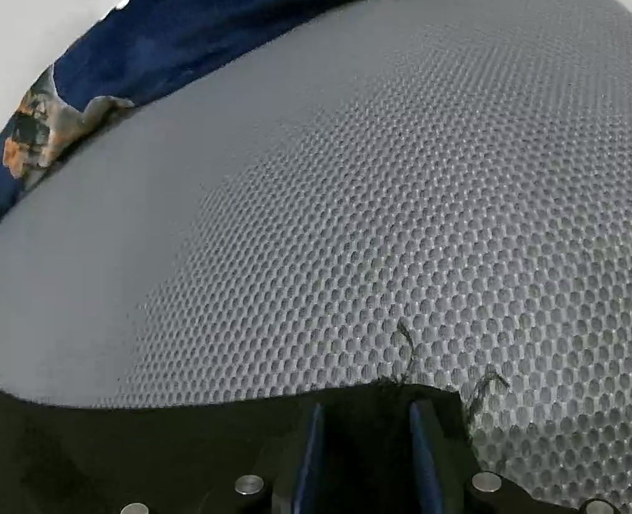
Tell me how far into the scene the spot at (346,66) sits, measured from the camera. Report lengths in inches. A rough figure will do. Write numbers in words.
ten inches

which of the spot at (424,250) and the spot at (589,336) does the camera see from farther away
the spot at (424,250)

what is distance of the spot at (273,153) to the camera
Report lengths in inches. A rough figure will do. Write numbers in words.
nine inches

Report the depth value at the spot at (523,306). Report lengths in inches. A rough figure will do. Write numbers in words.
five inches

How far from the spot at (47,466) is the spot at (424,250)? Report lengths in inches. A rough figure will do. Write numbers in words.
ten inches

